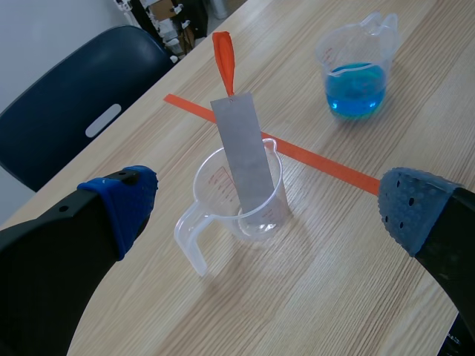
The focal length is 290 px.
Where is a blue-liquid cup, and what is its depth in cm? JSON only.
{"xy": [355, 53], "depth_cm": 39.5}
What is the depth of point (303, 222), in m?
0.334
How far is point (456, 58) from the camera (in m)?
0.399
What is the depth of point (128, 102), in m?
0.722
